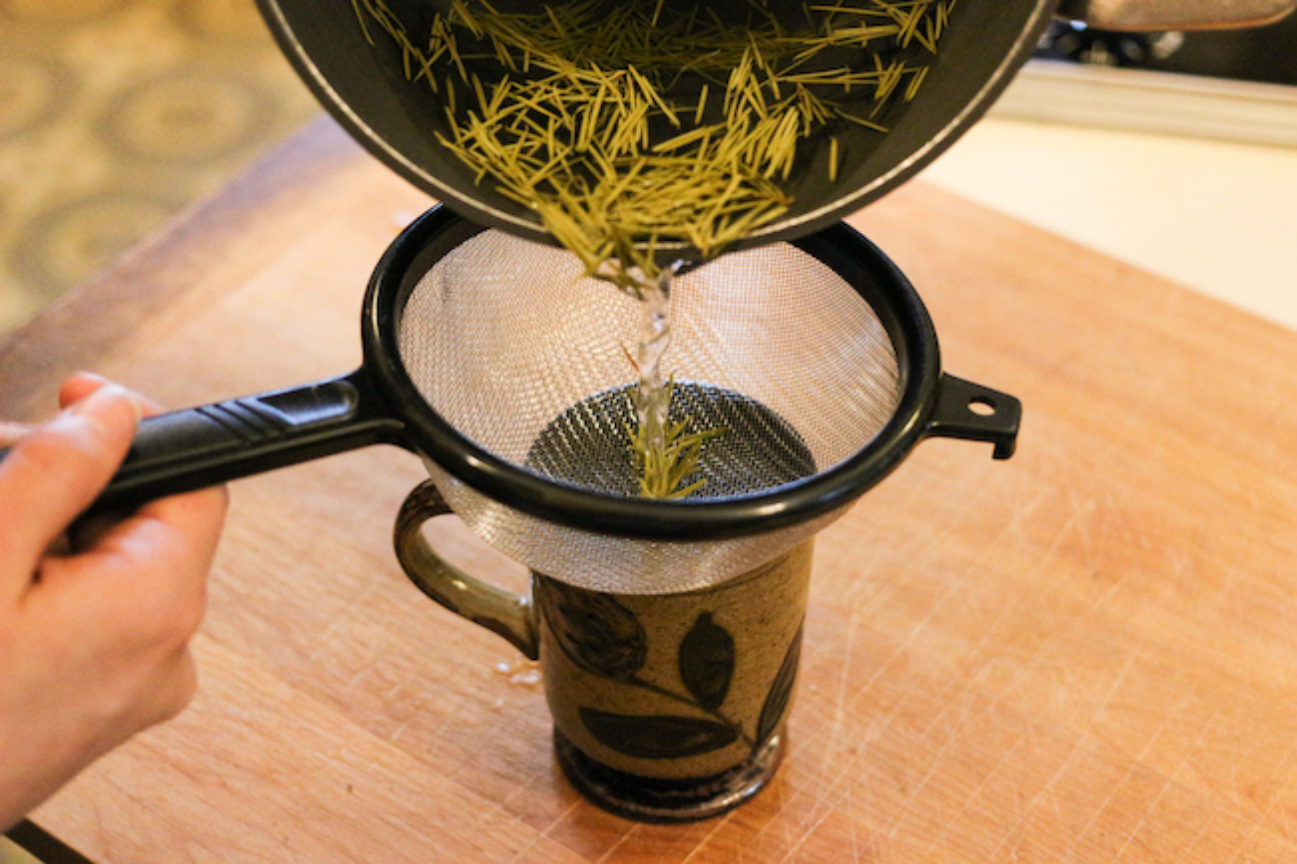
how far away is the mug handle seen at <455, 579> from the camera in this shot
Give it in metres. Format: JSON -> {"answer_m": 0.609}
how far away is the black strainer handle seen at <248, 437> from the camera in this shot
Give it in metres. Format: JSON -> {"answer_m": 0.512}
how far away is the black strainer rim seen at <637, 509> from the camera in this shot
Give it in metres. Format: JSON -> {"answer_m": 0.510}
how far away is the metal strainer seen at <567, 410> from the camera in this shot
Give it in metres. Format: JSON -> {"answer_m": 0.624}
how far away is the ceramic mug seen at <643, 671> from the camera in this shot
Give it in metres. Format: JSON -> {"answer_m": 0.581}
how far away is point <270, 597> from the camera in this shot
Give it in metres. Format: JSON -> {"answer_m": 0.693}
